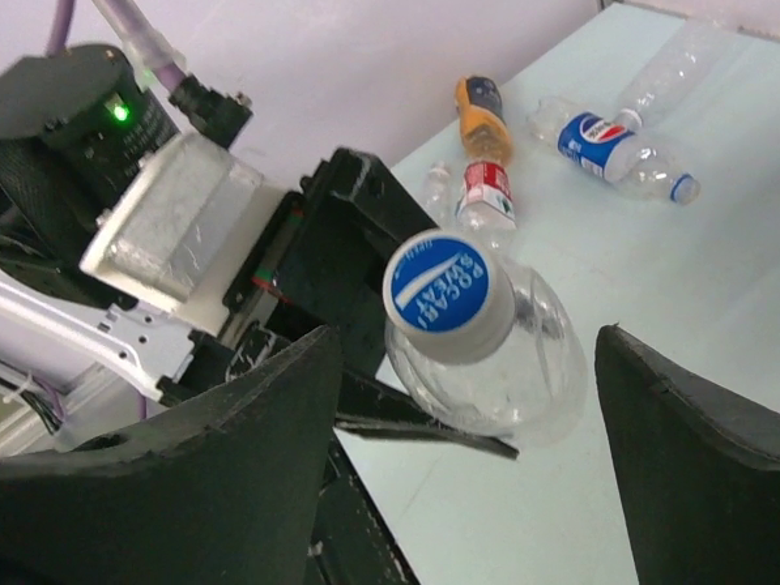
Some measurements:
(1) The white bottle cap seen at (446, 281) less wide than 2 centimeters? Answer yes or no.
Solution: No
(2) The white bottle cap seen at (446, 281) is how far from the camera?
Solution: Around 13.3 centimeters
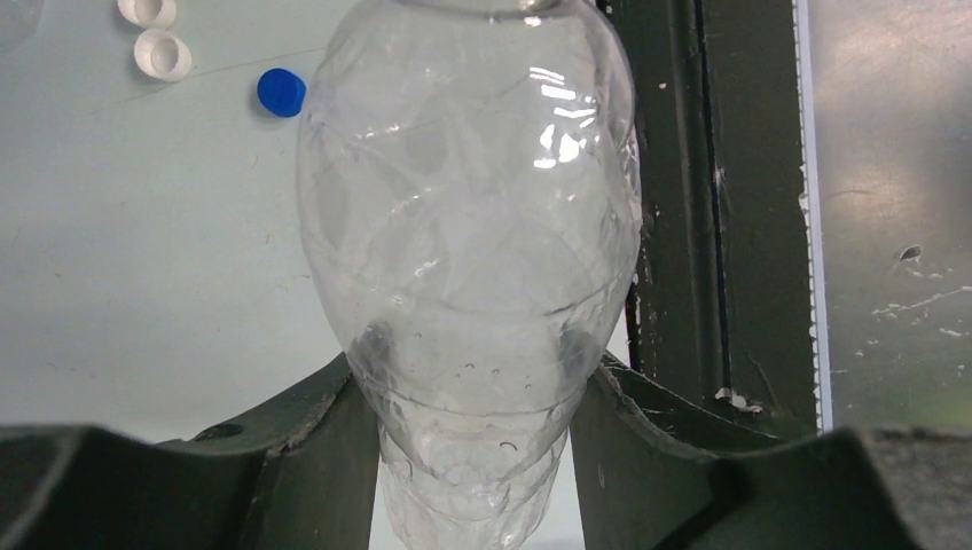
(3) The blue cap seen at (281, 88) less wide than 7.4 centimeters? Answer yes or no.
Solution: Yes
(4) The white cap seen at (163, 57) is how far from the camera?
Solution: Around 33.0 centimeters
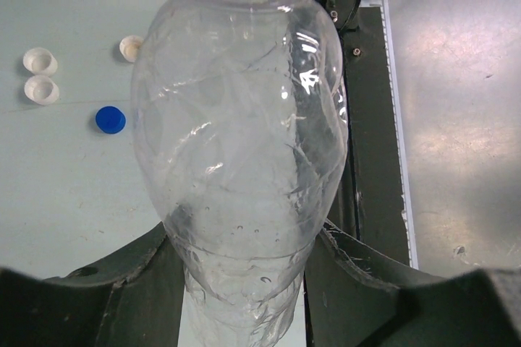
(5) The white bottle cap seen at (131, 43) is how far from the camera?
Solution: Around 37.1 centimeters
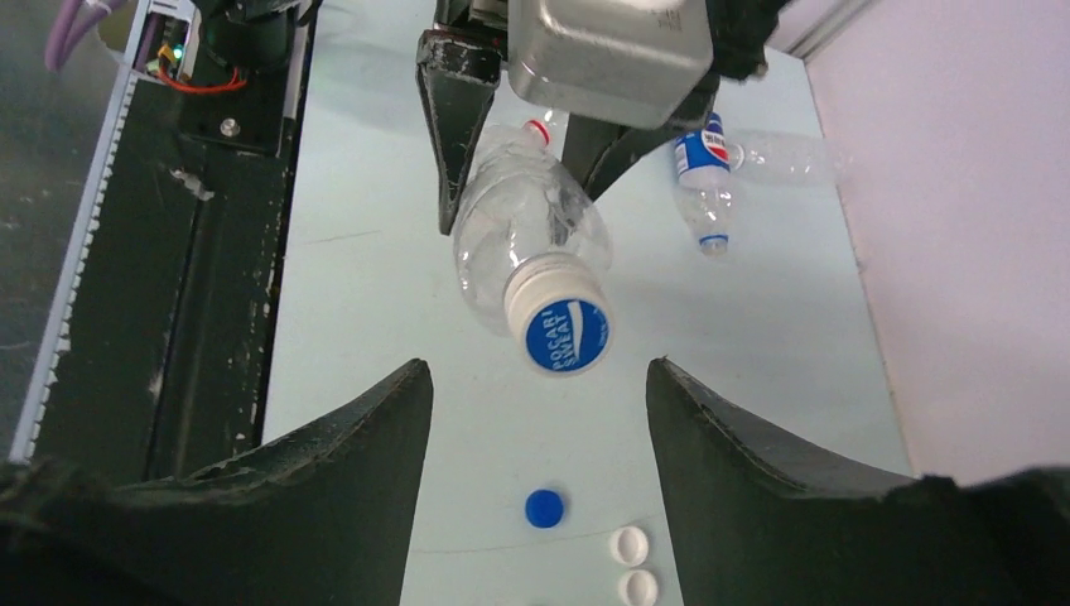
(6) The blue cap seen at (544, 508) is how far from the camera?
Solution: Around 44.3 centimeters
